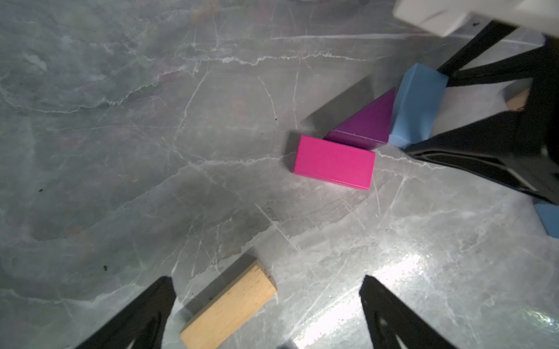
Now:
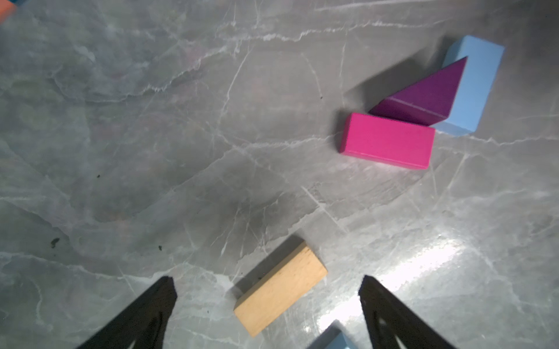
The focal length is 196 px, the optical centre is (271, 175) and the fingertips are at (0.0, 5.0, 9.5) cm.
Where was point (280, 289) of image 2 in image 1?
[229, 310]
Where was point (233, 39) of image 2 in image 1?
[192, 59]
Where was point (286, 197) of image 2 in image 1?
[239, 215]
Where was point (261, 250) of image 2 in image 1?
[213, 269]
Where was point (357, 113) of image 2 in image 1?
[306, 135]
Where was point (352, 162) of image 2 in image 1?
[303, 181]
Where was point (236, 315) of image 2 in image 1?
[182, 339]
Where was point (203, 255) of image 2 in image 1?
[152, 275]
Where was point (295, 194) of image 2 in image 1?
[249, 212]
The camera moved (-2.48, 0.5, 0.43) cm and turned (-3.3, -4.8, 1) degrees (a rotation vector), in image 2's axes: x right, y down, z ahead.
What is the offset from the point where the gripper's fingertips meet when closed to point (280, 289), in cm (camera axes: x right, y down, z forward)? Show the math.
Match in image 1: (229, 310)
Lens distortion: small
With the camera's turn undone = (229, 310) rotated by (3.3, 4.8, -1) degrees = (249, 293)
Shift in x = 249 - 280 = -31 px
Pixels from centre = 249 - 271 = -22 px
Depth = (focal length * move right - pixels from centre * move ahead) / shift = (196 * (-2.48) - (-22) * 0.43) / (-31) = (-486.08 - (-9.46)) / (-31) = -476.62 / (-31) = 15.4 cm
Right of the camera: about 0.7 cm
Down from the camera: about 8.4 cm
Offset = (right, down, depth) - fingertips = (0.7, 8.4, 15.4) - (0.0, 5.0, 9.5) = (0.7, 3.4, 5.9) cm
Between the fingers? no
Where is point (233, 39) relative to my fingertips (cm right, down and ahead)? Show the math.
Match in image 1: (192, 59)
Lens distortion: small
With the camera's turn undone = (192, 59) rotated by (3.3, 4.8, -1) degrees = (206, 48)
Shift in x = 206 - 233 = -27 px
Pixels from centre = 206 - 271 = -65 px
Depth = (focal length * move right - pixels from centre * move ahead) / shift = (196 * (-2.48) - (-65) * 0.43) / (-27) = (-486.08 - (-27.95)) / (-27) = -458.13 / (-27) = 17.0 cm
Right of the camera: about -3.3 cm
Down from the camera: about -11.0 cm
Offset = (right, down, depth) - fingertips = (-3.3, -11.0, 17.0) - (0.0, 5.0, 9.5) = (-3.3, -16.0, 7.5) cm
Between the fingers? no
